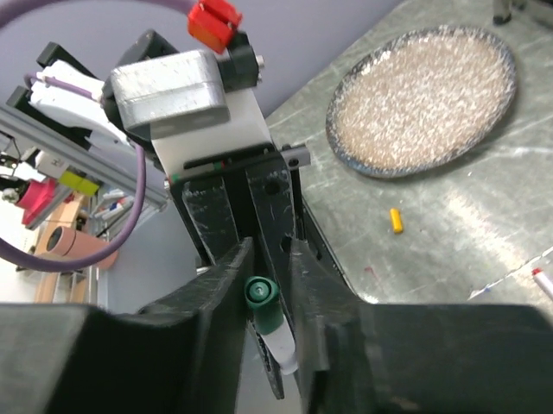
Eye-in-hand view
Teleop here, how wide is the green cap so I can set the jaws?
1.1cm or so.
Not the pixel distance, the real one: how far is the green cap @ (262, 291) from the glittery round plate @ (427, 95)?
Approximately 48.6cm.
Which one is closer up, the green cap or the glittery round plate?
The closer one is the green cap.
